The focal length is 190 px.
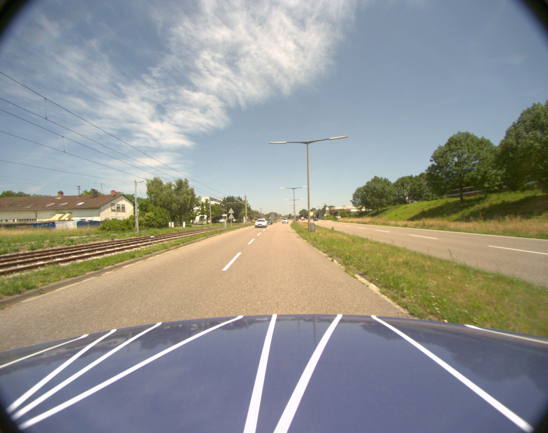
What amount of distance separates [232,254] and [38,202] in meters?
49.4

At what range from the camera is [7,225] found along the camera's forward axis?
2991 centimetres

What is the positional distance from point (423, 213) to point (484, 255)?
30.1m

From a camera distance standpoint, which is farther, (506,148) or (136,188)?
(136,188)

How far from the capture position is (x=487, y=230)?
14.2 meters

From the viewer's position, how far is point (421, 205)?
126 feet

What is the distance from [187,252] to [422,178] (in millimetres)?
58979

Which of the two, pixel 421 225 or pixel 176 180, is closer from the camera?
pixel 421 225

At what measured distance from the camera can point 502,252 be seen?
25.6 ft

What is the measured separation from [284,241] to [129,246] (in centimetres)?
1047

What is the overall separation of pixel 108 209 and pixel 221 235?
2959 centimetres

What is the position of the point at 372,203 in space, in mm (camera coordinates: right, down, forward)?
(31265, -4852, 61864)

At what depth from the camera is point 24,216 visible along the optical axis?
32.9m

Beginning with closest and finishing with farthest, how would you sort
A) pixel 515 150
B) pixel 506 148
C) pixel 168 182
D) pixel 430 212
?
1. pixel 515 150
2. pixel 506 148
3. pixel 430 212
4. pixel 168 182

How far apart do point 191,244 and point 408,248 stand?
483 inches

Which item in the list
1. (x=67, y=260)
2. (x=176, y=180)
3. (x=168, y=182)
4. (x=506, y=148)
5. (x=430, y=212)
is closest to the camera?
(x=67, y=260)

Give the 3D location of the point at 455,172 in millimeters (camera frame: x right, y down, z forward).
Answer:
(28436, -7255, 30368)

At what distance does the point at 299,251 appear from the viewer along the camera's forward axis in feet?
31.2

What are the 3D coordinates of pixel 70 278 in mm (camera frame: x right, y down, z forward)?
(-5542, 1625, 5212)

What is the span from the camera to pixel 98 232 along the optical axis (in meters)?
24.1

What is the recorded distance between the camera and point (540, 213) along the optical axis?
1730 cm

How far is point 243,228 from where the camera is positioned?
28837 mm

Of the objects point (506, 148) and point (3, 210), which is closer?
point (506, 148)
